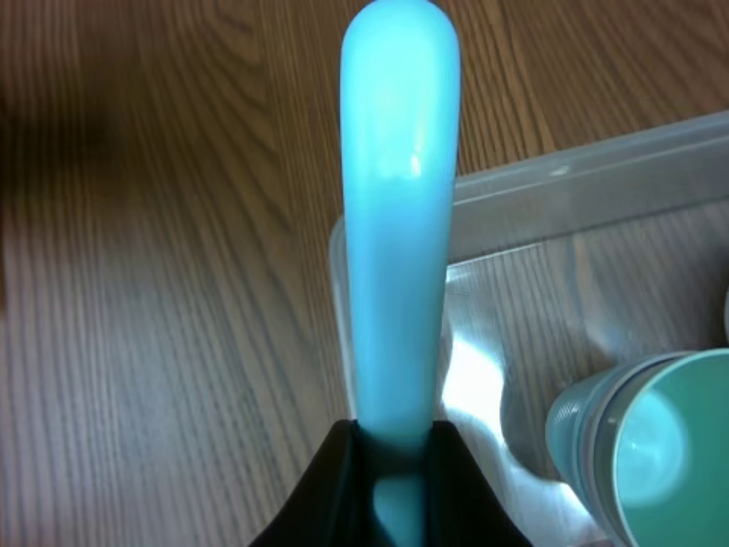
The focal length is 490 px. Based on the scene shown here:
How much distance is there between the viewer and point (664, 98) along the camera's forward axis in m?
0.287

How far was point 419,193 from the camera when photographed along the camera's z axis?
6.7cm

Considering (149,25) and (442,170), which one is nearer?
(442,170)

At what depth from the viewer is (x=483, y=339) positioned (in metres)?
0.273

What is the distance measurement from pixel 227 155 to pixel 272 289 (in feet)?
0.304

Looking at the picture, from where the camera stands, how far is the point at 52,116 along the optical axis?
340 mm

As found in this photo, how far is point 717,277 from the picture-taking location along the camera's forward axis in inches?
10.31

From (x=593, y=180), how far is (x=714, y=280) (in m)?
0.124

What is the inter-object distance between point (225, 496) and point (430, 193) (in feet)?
0.857

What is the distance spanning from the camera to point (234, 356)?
11.44 inches

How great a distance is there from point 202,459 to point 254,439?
0.102ft

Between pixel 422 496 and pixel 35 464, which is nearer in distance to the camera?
pixel 422 496

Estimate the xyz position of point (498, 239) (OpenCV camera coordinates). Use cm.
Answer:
(7.5, -1.9, 26.9)

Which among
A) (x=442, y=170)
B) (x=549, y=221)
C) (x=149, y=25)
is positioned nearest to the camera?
(x=442, y=170)

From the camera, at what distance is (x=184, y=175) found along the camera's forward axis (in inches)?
12.51

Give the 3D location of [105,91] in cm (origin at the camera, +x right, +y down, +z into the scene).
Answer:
(-17.3, -12.2, 33.8)

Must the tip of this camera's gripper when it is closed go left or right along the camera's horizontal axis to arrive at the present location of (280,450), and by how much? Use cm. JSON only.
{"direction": "left", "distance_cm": 5.2}

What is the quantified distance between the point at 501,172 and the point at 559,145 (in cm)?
12.8

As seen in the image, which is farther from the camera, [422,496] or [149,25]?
[149,25]

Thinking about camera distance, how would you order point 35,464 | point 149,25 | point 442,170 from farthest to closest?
point 149,25 → point 35,464 → point 442,170

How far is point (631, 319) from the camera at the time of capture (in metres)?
0.264

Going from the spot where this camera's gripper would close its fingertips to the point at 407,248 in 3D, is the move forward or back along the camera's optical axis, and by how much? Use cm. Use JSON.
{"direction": "back", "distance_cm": 2.5}

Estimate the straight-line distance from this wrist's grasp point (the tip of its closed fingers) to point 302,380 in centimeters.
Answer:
19.4

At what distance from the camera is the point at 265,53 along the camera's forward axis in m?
0.328

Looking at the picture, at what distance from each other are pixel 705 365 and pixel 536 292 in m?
0.122

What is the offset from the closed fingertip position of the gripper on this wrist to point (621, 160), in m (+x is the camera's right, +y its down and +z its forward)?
(0.095, -0.078, 0.090)

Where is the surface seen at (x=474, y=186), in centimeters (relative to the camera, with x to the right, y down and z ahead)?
(4.3, -3.4, 18.8)
